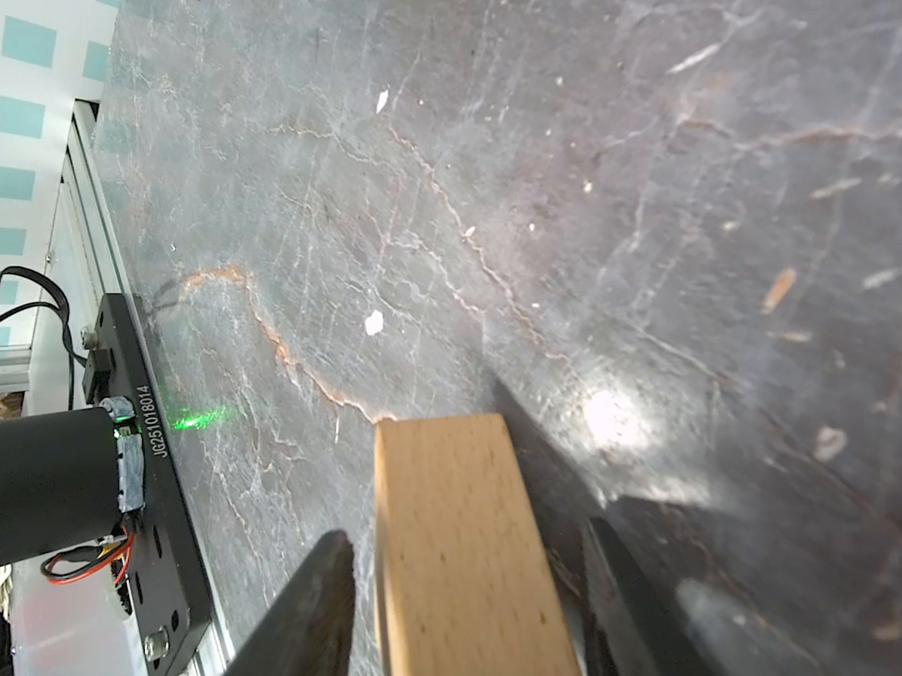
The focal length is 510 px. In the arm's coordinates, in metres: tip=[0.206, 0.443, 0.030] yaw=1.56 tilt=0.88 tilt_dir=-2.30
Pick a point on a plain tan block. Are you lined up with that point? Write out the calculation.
Plain tan block: pixel (474, 575)
Going straight down, the gripper lands at: (468, 573)
Error right in the picture ≈ 0.012 m
Error up in the picture ≈ 0.007 m
Picture right, in the arm's axes = (cos(yaw), sin(yaw)) = (cos(1.56), sin(1.56)) = (0.011, 1.000)
Picture up, in the arm's axes = (-sin(yaw), cos(yaw)) = (-1.000, 0.011)
Move = error right × picture right + error up × picture up = 0.012 × (0.011, 1.000) + 0.007 × (-1.000, 0.011) = (-0.007, 0.012) m
Target = tip + move = (0.206, 0.443) + (-0.007, 0.012) = (0.199, 0.455) m
Distance to move = √((-0.007)² + 0.012²) = 0.014 m
Lined up (within 0.02 m)? 0.014 < 0.02, so yes
